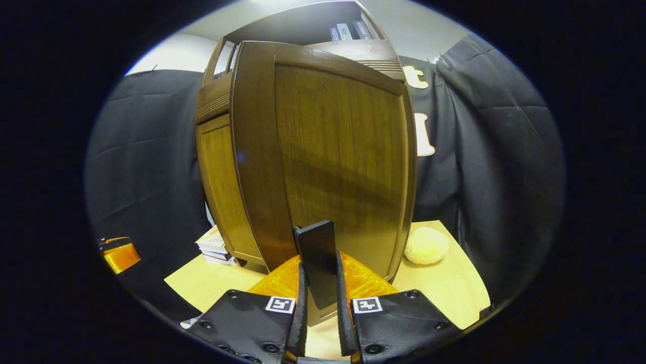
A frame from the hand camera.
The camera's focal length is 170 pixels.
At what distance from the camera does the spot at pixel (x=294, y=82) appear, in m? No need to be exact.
The depth is 0.11 m.

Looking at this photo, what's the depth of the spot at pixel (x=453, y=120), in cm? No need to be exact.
Roughly 64 cm.

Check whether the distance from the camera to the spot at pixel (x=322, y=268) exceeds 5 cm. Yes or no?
Yes.

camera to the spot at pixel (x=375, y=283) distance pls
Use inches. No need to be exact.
Depth: 3 in.

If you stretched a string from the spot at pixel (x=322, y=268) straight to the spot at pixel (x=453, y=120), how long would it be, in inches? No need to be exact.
41 in

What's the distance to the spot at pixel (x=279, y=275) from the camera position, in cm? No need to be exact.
It's about 10 cm away.

